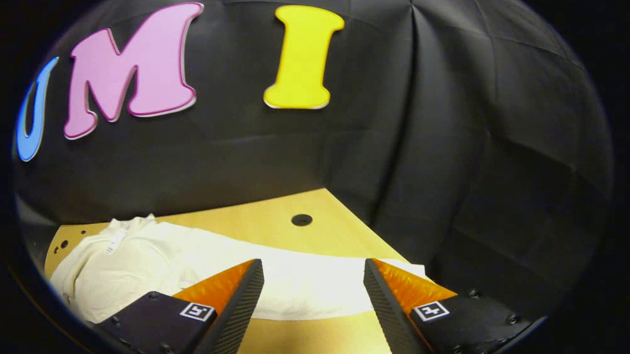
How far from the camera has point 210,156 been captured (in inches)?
17.82

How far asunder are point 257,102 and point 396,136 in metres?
0.47

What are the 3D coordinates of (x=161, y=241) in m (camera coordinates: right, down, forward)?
(-0.326, 0.158, 0.320)

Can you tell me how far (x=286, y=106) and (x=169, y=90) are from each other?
0.924 feet

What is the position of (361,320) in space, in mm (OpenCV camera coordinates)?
(71, 246, 227)

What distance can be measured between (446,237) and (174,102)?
91.6 cm

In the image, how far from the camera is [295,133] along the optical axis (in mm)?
519

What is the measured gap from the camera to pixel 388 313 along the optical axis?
7.7 centimetres

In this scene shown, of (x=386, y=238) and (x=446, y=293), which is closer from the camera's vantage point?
(x=446, y=293)

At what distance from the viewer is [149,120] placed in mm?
319

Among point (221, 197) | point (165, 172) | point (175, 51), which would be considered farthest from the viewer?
point (221, 197)

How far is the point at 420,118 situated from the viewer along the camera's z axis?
0.58 metres

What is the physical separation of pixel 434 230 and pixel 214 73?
2.756 feet

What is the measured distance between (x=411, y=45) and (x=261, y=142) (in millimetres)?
629

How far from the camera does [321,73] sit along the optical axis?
0.45m

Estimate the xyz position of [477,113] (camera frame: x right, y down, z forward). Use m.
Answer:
(0.497, -0.217, 0.443)

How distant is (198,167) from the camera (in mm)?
456

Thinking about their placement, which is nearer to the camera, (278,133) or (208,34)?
(208,34)

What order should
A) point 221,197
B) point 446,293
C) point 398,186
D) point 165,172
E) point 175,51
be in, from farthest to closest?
point 398,186 > point 221,197 > point 165,172 > point 175,51 > point 446,293

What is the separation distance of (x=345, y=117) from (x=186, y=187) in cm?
49.9

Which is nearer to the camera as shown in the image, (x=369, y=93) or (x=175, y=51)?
(x=175, y=51)

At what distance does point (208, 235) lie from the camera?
1.270 feet

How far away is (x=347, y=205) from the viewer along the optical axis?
76.5cm
